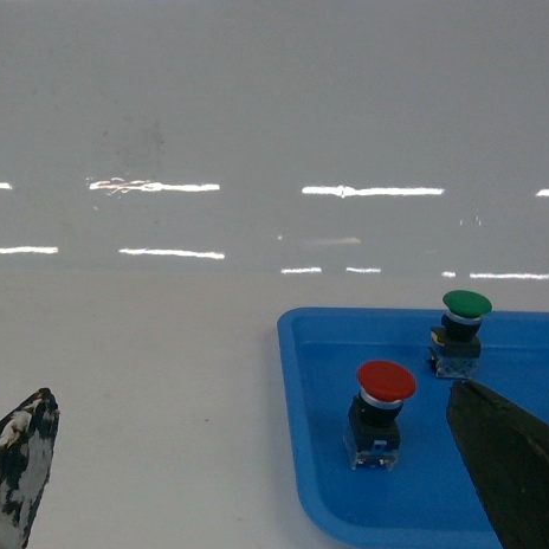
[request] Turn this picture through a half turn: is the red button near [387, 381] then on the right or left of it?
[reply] left
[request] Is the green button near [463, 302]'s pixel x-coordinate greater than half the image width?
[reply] yes
